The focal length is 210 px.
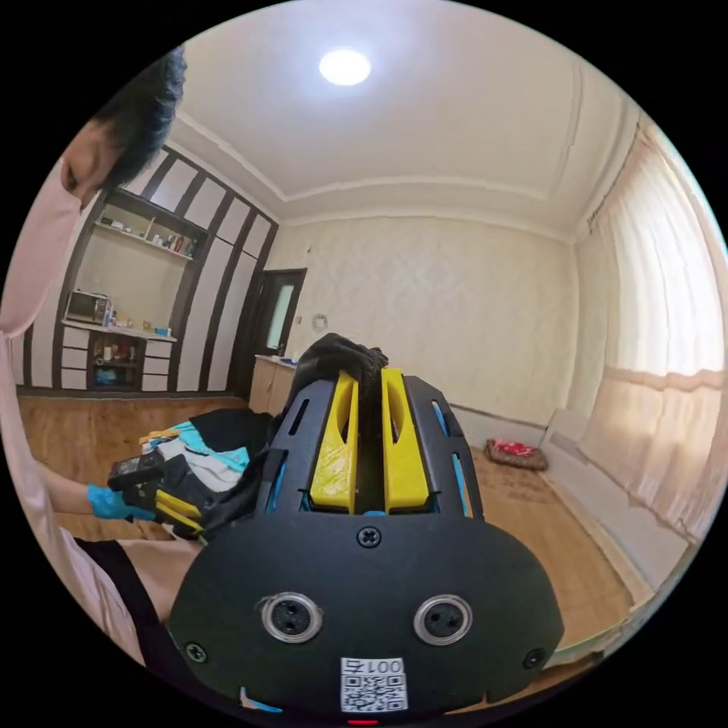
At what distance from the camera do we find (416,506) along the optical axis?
59 mm

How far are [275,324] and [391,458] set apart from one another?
3095mm

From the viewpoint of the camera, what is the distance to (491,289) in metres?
1.82

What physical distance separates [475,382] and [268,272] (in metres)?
3.19

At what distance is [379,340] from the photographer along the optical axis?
221.7 centimetres

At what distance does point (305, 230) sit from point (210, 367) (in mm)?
2420

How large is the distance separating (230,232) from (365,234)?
73.92 inches

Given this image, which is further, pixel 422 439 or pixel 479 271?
pixel 479 271

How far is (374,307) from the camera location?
2.25m

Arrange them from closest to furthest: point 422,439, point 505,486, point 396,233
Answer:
1. point 422,439
2. point 505,486
3. point 396,233

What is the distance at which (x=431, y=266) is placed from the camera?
2.04 m

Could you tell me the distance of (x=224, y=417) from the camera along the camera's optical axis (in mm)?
866

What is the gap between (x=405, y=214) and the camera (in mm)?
2180

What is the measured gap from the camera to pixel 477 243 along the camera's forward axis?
1874mm

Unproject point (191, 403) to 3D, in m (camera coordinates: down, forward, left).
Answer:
(0.426, 2.183, 2.259)

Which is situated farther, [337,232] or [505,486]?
[337,232]

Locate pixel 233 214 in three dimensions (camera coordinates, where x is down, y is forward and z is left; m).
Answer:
(-2.147, 2.138, 1.853)

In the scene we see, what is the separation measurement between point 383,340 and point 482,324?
1.01 m

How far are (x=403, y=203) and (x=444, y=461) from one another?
3018 mm

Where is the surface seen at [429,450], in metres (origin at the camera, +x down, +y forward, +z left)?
(0.029, 0.072, -0.022)

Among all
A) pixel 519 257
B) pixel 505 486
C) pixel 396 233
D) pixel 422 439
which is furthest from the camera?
pixel 396 233

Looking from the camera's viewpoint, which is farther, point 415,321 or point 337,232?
point 337,232

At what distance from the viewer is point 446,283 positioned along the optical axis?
1987mm
